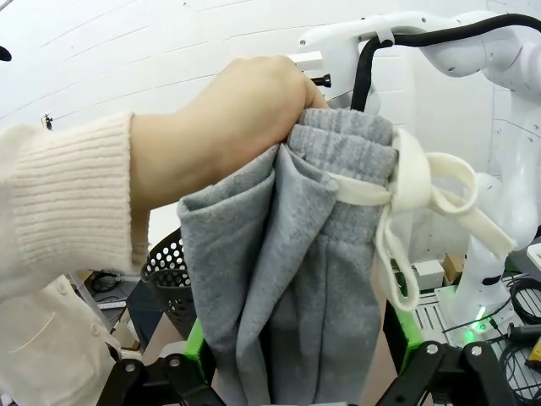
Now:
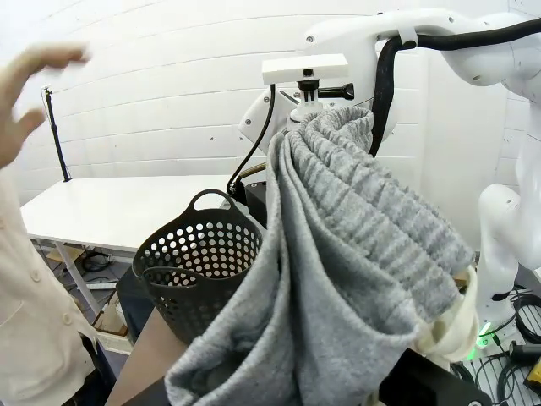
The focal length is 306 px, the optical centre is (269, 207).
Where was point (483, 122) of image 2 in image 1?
[471, 116]
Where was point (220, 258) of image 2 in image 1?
hidden
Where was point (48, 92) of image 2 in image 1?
[48, 119]
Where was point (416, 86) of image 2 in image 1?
[402, 87]
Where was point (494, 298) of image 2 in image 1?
[484, 282]
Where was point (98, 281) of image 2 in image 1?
[108, 300]
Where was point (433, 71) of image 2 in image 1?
[417, 71]
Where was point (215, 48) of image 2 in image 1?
[205, 67]
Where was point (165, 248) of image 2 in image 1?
[169, 257]
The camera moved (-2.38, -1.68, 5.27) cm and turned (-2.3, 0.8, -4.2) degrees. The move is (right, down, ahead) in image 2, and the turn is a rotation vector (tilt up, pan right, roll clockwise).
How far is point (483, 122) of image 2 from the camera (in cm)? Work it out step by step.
In image 1: (471, 116)
Lens distortion: too large to triangulate
Depth ~ 139.4 cm
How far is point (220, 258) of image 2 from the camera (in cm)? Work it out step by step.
In image 1: hidden, so can't triangulate
Depth ~ 65.8 cm
